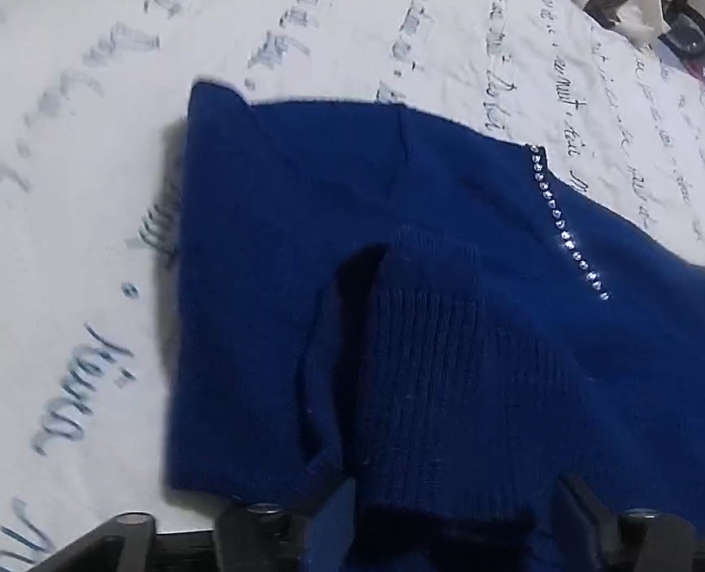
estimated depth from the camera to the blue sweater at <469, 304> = 176 millimetres.
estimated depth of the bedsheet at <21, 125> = 204 millimetres.
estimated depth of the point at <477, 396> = 165 millimetres.
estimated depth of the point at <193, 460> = 159 millimetres.
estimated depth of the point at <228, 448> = 163 millimetres.
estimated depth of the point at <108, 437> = 161 millimetres.
